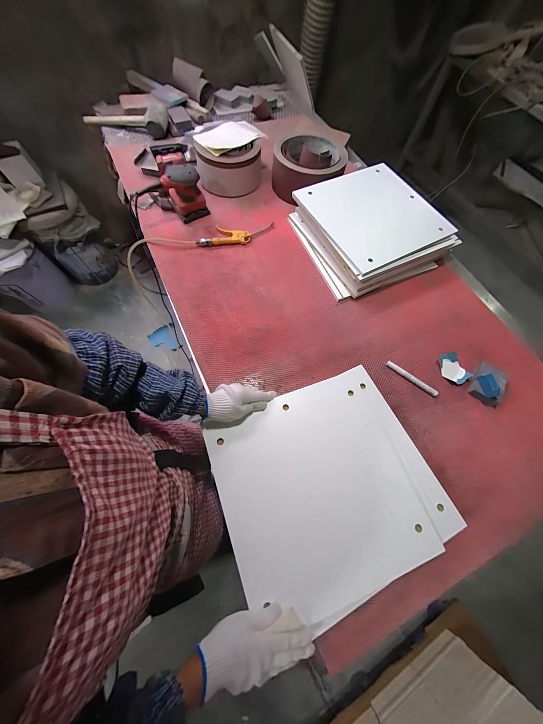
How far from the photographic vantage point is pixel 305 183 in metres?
0.837

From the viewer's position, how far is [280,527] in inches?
21.37

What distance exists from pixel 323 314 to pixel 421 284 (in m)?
0.360

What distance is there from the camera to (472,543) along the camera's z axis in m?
0.510

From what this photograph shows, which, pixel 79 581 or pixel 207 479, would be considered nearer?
pixel 79 581

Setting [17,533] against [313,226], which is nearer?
[17,533]

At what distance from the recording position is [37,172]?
3.755 feet

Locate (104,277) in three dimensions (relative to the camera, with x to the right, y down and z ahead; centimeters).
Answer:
(-106.7, -53.9, 156.4)

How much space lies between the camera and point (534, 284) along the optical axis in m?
1.837

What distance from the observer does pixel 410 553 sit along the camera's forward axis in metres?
0.459

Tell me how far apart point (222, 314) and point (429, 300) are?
0.655 metres

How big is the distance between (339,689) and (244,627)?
933 millimetres

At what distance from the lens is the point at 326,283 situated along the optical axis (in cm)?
78.0

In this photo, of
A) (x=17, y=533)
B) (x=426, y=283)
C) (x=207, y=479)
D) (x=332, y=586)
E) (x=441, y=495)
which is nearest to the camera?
(x=17, y=533)

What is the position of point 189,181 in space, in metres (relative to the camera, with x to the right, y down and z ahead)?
(-0.256, -0.563, 0.765)

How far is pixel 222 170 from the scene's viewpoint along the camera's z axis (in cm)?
85.6

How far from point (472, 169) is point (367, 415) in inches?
95.45

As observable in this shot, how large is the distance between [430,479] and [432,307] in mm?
521

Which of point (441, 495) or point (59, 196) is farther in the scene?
point (59, 196)

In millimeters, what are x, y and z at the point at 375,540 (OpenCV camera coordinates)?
(208, 356, 489)

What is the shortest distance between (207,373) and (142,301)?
3.929 ft

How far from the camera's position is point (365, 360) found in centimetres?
67.4

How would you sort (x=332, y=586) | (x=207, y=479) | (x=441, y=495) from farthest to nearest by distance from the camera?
1. (x=207, y=479)
2. (x=441, y=495)
3. (x=332, y=586)
